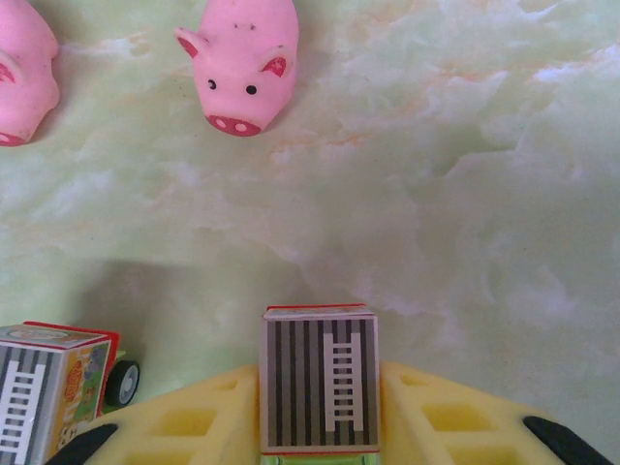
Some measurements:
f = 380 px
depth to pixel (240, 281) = 0.12 metres
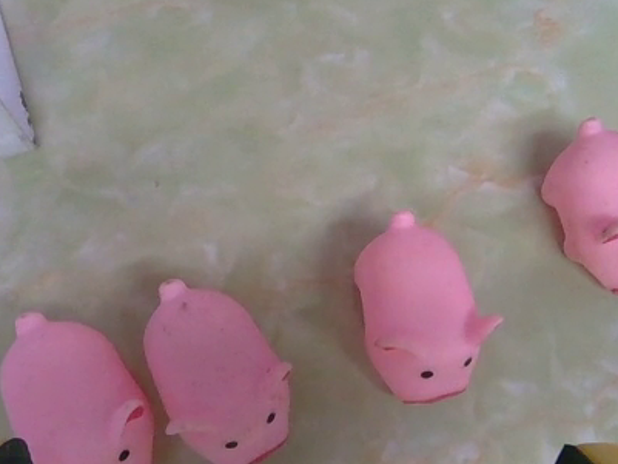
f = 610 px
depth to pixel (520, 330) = 0.18 metres
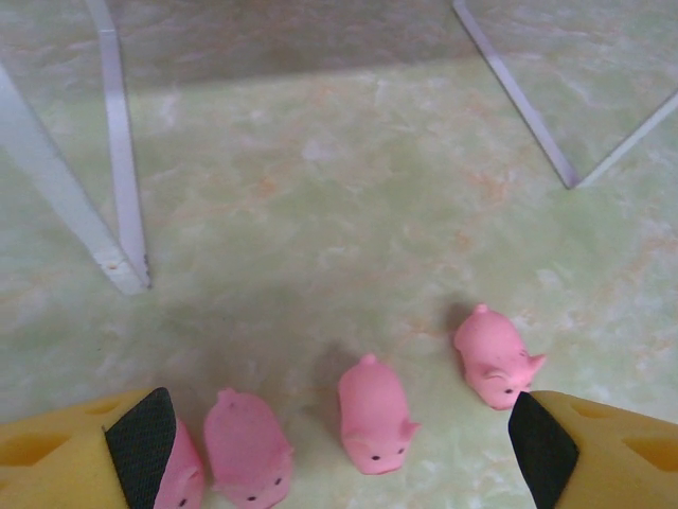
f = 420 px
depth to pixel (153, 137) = 0.25 metres
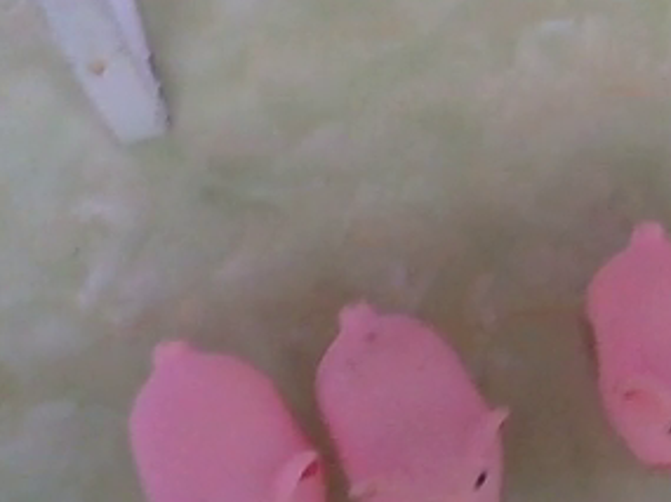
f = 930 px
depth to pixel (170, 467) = 0.18 metres
